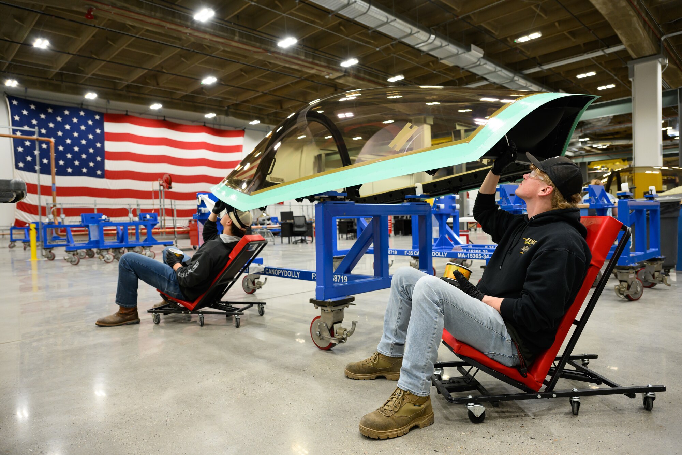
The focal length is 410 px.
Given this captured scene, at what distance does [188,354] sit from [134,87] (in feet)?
48.6

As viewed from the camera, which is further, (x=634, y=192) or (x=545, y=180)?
(x=634, y=192)

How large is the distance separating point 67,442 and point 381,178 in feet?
5.33

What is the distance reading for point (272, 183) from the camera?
8.18 ft

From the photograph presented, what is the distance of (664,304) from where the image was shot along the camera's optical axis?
3.66m

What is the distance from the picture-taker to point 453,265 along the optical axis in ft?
5.78

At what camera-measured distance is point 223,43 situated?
931 cm

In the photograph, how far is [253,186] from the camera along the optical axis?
103 inches

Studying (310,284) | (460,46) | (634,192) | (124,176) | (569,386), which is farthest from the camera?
(124,176)

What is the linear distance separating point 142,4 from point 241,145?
399 inches

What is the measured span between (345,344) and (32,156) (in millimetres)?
14678

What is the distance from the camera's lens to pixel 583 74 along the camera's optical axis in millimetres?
12969

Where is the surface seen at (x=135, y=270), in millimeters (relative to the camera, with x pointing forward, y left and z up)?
(3252, 1637, -342)

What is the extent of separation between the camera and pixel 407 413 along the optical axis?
155cm

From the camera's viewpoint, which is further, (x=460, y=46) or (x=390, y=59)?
(x=390, y=59)

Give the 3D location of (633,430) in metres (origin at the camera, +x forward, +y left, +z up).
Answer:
(1.54, -1.11, -0.77)

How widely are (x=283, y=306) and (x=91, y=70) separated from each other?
12196 mm

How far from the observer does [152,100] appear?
1527 centimetres

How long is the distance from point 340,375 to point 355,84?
12019mm

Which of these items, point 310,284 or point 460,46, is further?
point 460,46

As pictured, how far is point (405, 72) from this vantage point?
43.8ft

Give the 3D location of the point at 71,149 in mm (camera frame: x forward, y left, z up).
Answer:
(13797, 9101, 2640)

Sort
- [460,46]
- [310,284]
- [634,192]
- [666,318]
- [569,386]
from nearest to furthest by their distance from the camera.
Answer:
[569,386]
[666,318]
[310,284]
[634,192]
[460,46]
